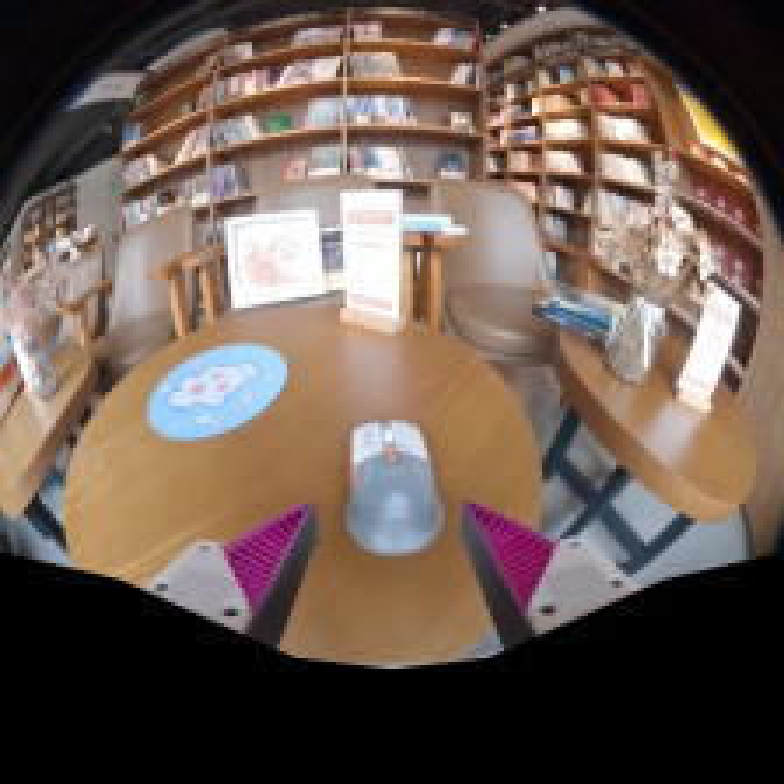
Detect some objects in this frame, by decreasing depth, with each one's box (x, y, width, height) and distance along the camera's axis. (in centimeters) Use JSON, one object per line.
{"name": "brown leather chair", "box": [430, 178, 126, 190], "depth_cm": 100.4}
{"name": "brown leather chair", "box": [189, 172, 185, 154], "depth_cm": 88.4}
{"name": "white picture frame", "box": [224, 210, 102, 98], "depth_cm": 79.5}
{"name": "blue book", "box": [402, 214, 50, 17], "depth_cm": 70.4}
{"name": "white sign stand", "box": [340, 189, 66, 147], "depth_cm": 38.6}
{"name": "glass vase", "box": [606, 280, 62, 105], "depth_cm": 34.2}
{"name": "blue round mouse pad", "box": [147, 343, 140, 98], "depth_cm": 33.6}
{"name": "gray computer mouse", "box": [346, 420, 98, 136], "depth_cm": 19.2}

